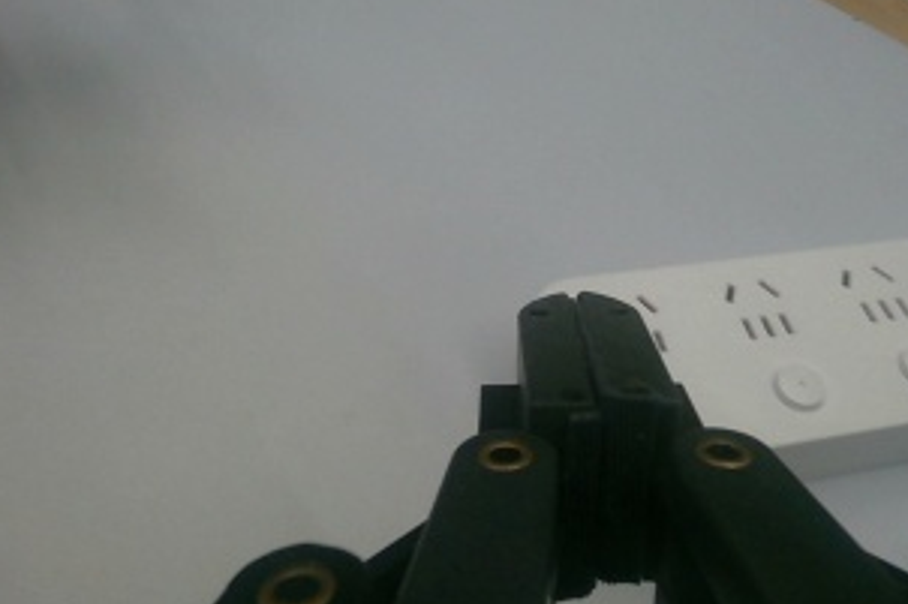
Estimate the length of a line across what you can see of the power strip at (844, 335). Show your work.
True size: about 7.1 cm
Opposite edges: (835, 250), (860, 465)
Size in pixels = sqrt((860 - 835)^2 + (465 - 250)^2) = 216 px
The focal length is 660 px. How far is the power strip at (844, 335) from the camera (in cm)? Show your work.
Distance from the camera = focal length * true size / size in pixels = 660 * 7.1 / 216 = 21.7 cm
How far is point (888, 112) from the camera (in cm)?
32.5
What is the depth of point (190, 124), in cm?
29.3
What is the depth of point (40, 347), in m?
0.22
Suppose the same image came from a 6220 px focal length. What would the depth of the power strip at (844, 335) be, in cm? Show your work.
Distance from the camera = focal length * true size / size in pixels = 6220 * 7.1 / 216 = 204.5 cm
